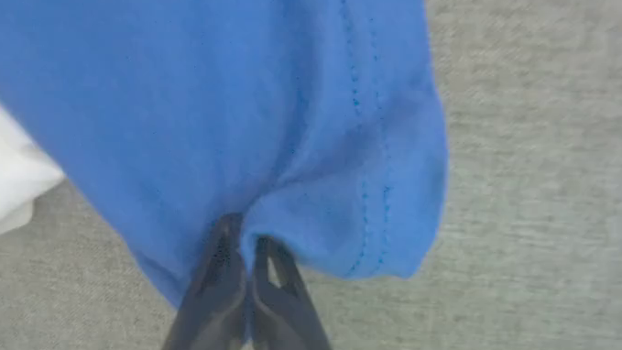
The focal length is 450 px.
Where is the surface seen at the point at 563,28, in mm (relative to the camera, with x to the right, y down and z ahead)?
(53, -31, 107)

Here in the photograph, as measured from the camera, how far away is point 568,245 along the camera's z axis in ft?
0.383

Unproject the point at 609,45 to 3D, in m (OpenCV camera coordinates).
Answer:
(0.063, -0.028, 0.107)

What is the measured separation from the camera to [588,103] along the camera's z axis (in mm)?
110

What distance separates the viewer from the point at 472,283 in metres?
0.119

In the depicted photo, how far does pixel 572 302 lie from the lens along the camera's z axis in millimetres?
118

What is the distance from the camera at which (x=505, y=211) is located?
116mm

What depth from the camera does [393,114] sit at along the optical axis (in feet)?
0.324

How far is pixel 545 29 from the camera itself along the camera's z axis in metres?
0.107

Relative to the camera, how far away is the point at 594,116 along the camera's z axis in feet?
0.364

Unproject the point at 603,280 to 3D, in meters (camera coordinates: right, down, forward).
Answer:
(0.068, 0.025, 0.118)

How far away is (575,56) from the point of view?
10.8cm
